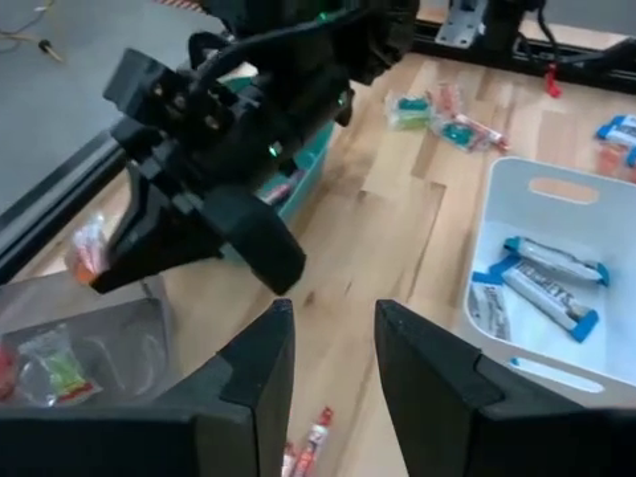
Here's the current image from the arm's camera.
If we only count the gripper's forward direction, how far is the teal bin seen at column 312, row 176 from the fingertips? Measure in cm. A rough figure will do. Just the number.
36

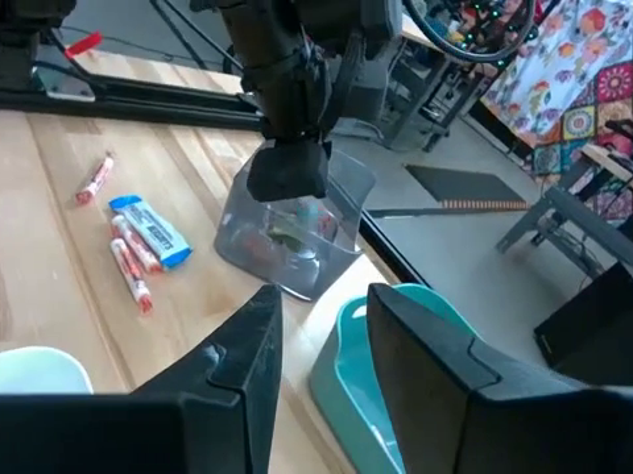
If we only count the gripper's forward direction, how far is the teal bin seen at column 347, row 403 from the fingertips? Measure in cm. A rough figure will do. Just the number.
15

